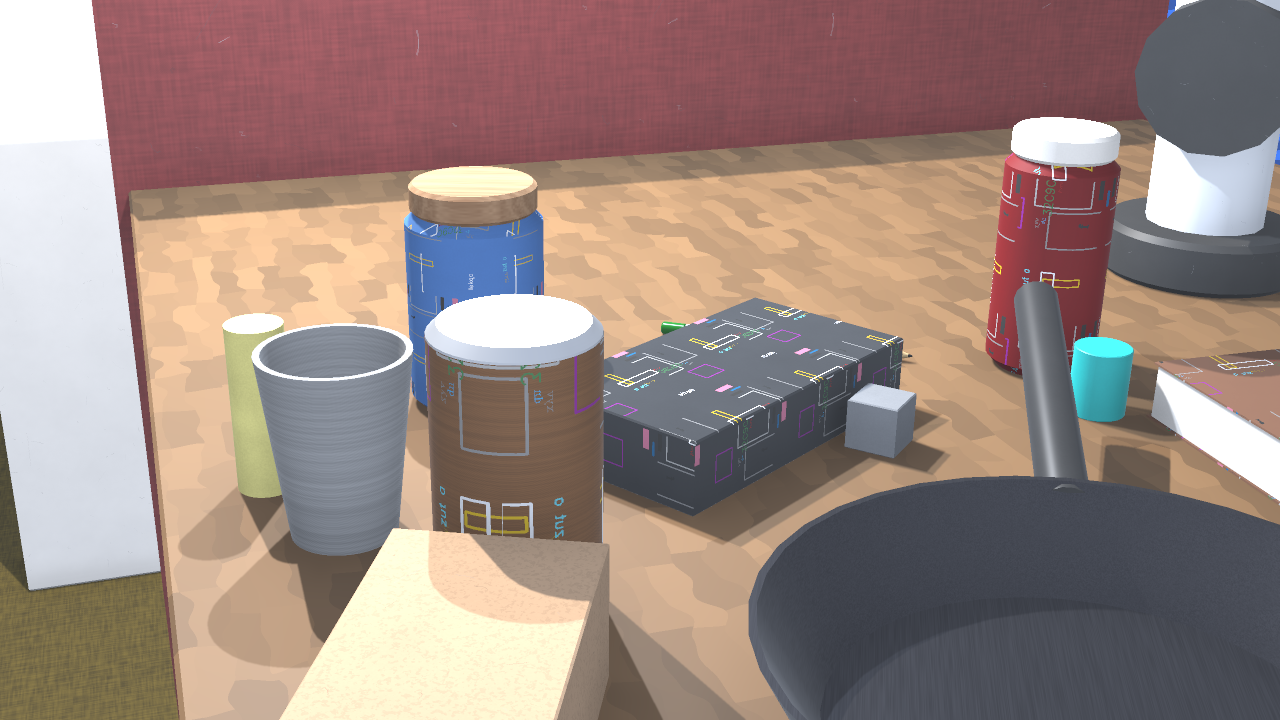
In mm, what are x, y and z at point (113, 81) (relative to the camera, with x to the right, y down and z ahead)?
(-402, -213, 1130)

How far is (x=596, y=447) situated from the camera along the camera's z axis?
1.808ft

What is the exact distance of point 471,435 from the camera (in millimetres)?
529

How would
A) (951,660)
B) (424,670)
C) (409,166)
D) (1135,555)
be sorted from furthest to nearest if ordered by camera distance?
(409,166) > (1135,555) > (951,660) > (424,670)

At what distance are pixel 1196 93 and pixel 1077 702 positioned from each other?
1.726ft

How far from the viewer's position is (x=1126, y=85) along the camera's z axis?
1436mm

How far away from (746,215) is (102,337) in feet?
3.163

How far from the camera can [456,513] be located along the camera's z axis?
0.546m

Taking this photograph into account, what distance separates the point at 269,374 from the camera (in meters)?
0.594

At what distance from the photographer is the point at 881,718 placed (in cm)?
51.7

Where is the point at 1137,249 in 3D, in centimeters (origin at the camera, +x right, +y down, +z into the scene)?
(32.6, -7.2, 96.8)

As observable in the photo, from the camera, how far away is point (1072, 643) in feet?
1.847

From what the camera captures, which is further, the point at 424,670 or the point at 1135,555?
the point at 1135,555

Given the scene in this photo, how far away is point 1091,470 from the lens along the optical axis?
71.4cm

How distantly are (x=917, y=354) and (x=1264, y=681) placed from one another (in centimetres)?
34.3

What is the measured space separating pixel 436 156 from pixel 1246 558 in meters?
0.816

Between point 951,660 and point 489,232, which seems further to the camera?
point 489,232

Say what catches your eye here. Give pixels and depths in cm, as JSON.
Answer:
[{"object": "jar", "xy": [1054, 227], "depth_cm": 78.5}, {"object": "block", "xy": [880, 420], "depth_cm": 71.9}]
